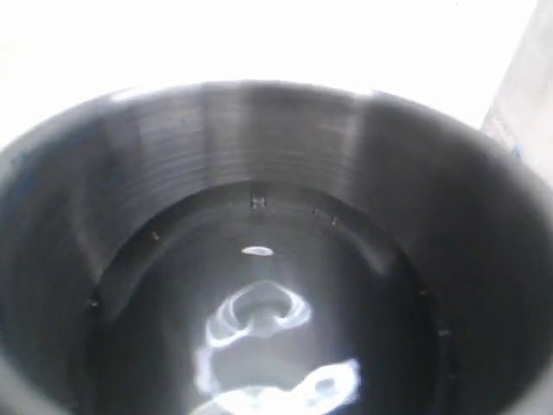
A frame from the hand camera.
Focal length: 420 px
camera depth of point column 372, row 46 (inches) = 13.8
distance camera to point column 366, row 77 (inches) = 12.5
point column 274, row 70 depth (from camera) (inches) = 12.6
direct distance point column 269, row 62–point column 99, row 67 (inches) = 4.9
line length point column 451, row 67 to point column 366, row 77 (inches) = 2.8
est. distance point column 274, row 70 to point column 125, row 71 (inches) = 4.3
